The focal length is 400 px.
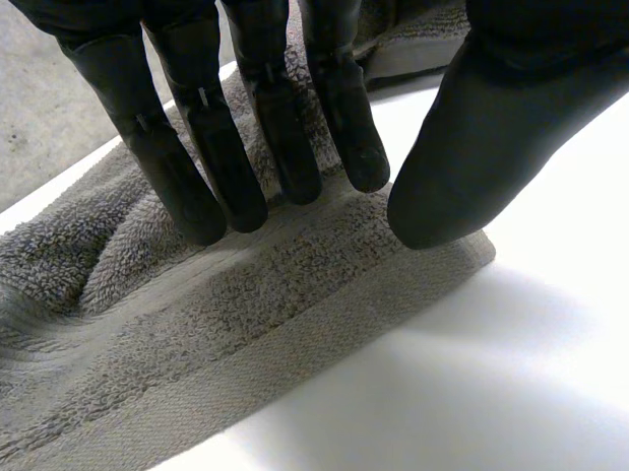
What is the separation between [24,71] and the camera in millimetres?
610

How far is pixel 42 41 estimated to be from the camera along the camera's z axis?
624mm

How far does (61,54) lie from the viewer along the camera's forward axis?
64.5 cm

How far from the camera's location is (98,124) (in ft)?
2.27

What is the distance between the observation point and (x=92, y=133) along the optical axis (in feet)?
2.25

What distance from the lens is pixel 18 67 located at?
0.60 metres

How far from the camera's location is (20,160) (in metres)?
0.61

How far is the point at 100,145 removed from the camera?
69.6 centimetres
